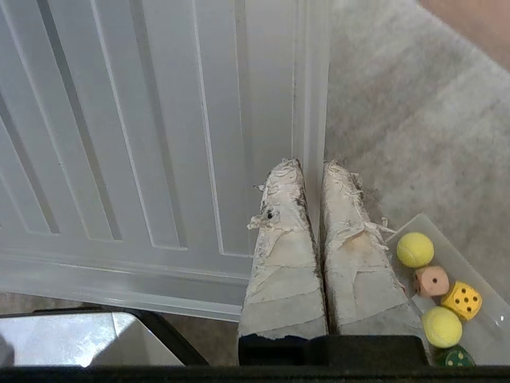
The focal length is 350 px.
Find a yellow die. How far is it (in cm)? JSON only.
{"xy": [462, 299], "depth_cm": 58.2}
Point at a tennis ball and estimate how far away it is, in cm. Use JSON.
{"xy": [415, 245], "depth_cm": 60.9}
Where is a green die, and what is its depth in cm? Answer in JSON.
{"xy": [453, 357], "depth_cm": 55.7}
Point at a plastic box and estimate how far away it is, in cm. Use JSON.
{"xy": [498, 336], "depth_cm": 56.7}
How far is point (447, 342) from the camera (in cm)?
56.3
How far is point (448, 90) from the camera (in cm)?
78.4
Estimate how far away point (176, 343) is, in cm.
41.7
